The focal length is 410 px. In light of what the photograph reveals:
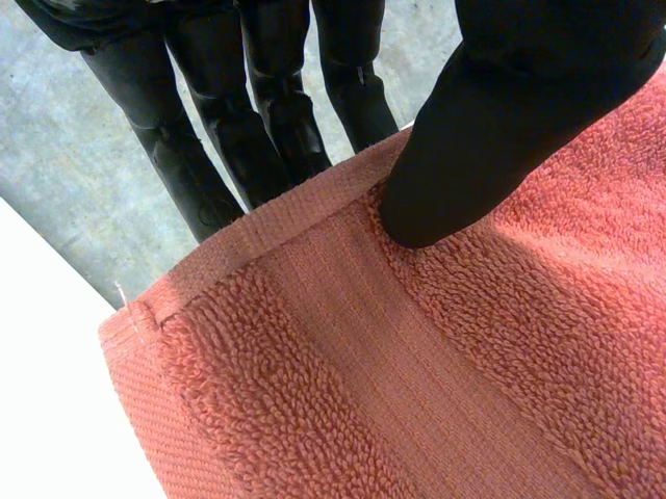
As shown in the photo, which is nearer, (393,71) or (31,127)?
(31,127)

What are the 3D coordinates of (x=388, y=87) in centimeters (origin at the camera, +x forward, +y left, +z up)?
(66.0, -8.9, 26.8)

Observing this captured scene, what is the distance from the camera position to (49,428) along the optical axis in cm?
39.1

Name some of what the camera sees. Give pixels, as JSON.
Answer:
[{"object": "hem", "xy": [302, 228]}]

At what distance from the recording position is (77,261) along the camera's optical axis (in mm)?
617

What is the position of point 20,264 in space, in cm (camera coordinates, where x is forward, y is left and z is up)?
(50.8, 39.4, -1.5)

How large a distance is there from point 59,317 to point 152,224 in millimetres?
187

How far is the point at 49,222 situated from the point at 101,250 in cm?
7.7

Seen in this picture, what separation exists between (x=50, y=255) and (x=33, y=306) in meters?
0.124

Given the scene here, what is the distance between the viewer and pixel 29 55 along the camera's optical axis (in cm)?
52.2

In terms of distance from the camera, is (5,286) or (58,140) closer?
(5,286)

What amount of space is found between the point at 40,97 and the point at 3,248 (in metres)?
0.208

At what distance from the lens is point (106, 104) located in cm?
56.3

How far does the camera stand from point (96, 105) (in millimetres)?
560

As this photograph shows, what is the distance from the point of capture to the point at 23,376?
0.404 meters

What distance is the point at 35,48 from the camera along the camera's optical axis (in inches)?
20.53

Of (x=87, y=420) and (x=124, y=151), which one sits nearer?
(x=87, y=420)

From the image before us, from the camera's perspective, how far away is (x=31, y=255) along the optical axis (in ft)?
1.775
